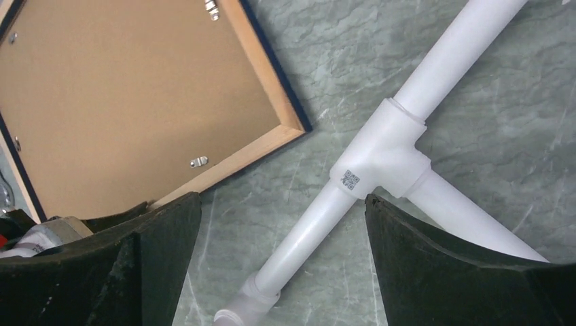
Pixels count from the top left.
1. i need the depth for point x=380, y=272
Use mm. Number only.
122
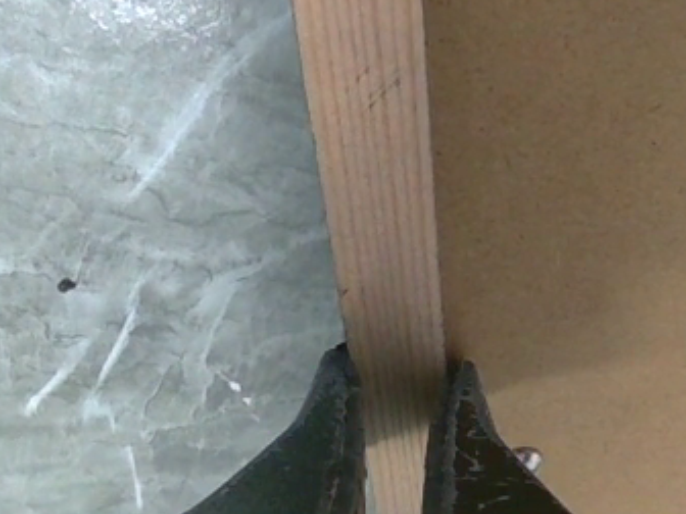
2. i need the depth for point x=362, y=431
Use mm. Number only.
107
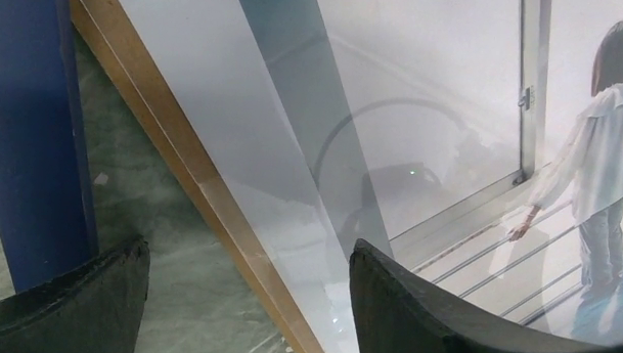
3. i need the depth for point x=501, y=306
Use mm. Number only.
253
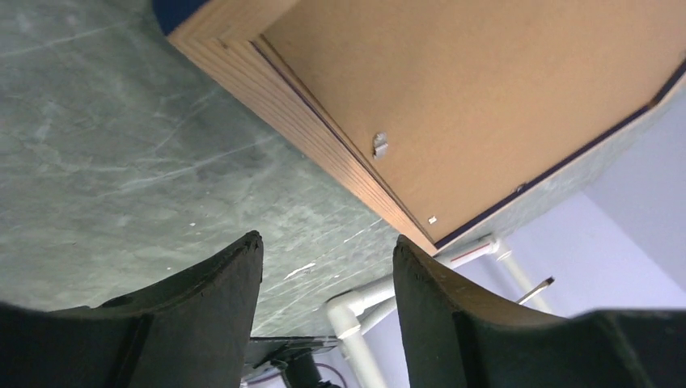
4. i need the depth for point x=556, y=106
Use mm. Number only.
280
